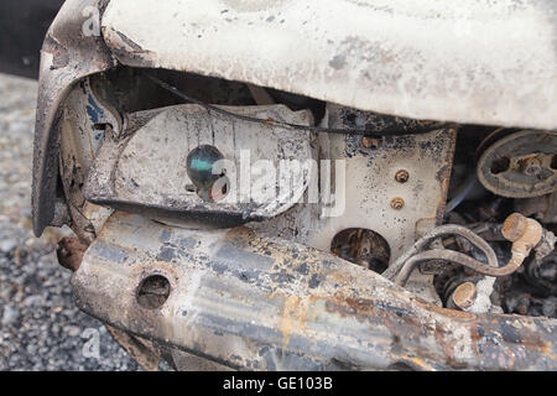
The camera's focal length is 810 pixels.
Guess how far the black wire at (289, 125) is from the lens.
=> 109.9 cm
Guess how far the surface at (17, 316) is from the lens.
=> 148.3 cm
Guess how far the round opening at (362, 248) is from the lens.
=> 119.3 cm
Guess how far the surface at (197, 323) is from the lens.
=> 101.5 cm
Guess how far the surface at (123, 256) is from the lens.
=> 107.4 cm
Guess how far the surface at (136, 78) is from the lens.
=> 120.1 cm
